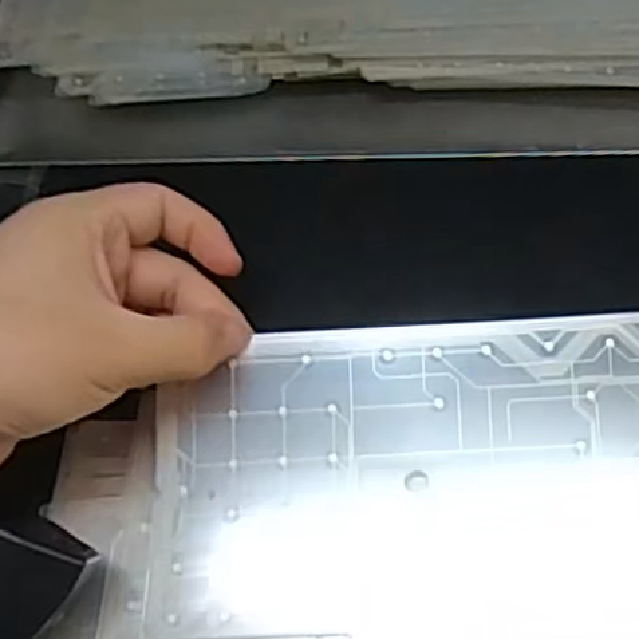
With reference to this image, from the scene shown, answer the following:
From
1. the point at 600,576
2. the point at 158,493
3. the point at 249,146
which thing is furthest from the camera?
the point at 249,146

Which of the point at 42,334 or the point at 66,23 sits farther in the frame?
the point at 66,23

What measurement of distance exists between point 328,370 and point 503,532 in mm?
89

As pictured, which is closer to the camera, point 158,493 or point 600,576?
point 600,576

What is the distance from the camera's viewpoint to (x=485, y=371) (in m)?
0.310

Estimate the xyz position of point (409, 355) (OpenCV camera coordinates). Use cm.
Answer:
(3.5, 1.4, 31.8)

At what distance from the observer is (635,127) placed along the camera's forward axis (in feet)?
1.228

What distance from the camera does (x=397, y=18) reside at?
0.391 m

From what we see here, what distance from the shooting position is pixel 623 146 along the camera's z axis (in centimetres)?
37.7

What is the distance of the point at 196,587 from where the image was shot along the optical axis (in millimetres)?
309

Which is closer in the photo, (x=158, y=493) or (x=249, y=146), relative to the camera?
(x=158, y=493)

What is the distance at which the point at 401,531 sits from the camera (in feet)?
0.990

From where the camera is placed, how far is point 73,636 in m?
0.313

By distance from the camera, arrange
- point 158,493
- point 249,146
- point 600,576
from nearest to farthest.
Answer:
point 600,576 → point 158,493 → point 249,146

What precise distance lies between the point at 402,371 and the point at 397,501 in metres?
0.049

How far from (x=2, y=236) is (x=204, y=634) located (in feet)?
0.500

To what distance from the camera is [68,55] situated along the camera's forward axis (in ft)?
1.399

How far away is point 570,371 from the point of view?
0.303 m

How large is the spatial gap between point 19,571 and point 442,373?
0.156 meters

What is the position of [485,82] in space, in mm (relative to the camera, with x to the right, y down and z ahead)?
(77, -107, 383)

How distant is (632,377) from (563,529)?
0.206ft

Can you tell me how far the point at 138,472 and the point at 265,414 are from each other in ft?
0.173

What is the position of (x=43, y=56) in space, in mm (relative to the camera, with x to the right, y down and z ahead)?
(-123, -119, 429)
